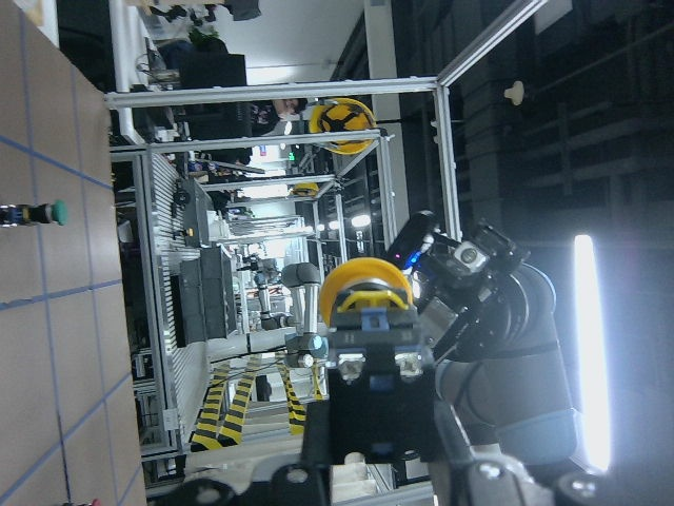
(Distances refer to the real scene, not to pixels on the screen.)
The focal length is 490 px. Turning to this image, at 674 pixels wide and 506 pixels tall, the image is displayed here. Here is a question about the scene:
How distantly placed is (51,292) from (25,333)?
10.9 cm

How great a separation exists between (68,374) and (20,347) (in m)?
0.17

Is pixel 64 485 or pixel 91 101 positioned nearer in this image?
pixel 64 485

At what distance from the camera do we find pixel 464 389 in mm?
460

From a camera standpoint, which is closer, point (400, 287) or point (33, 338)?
point (400, 287)

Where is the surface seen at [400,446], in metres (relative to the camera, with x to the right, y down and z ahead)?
(0.017, 0.057, 0.143)

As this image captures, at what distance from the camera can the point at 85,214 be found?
1.07m

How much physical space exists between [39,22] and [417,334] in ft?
4.02

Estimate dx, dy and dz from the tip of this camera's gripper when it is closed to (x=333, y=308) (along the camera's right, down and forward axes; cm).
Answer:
(-1.5, -3.9, 0.8)

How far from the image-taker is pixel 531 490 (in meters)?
0.11

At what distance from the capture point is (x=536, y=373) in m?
0.45

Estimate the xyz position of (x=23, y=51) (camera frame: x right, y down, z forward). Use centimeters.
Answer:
(-55.3, -34.9, 84.1)

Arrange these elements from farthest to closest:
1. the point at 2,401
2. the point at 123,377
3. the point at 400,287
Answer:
the point at 123,377 → the point at 2,401 → the point at 400,287

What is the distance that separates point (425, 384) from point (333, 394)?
0.03 meters

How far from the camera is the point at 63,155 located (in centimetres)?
97.1

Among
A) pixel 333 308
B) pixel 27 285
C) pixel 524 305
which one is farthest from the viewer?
pixel 27 285

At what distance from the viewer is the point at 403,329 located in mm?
152

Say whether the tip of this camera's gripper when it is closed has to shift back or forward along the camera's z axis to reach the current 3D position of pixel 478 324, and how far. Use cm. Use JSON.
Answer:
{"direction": "forward", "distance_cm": 27.5}

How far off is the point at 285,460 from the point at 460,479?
0.140 ft

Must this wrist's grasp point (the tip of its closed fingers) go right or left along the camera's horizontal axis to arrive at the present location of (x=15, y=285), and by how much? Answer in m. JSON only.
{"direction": "left", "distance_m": 0.510}

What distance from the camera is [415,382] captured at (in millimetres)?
142

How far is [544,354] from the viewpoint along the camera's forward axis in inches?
17.97

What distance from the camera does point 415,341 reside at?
0.480 ft

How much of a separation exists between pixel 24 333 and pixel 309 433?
0.79m

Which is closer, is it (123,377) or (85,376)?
(85,376)

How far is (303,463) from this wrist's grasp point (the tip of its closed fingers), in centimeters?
4.7

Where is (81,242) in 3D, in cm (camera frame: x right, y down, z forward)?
(-54.7, -1.9, 102.3)
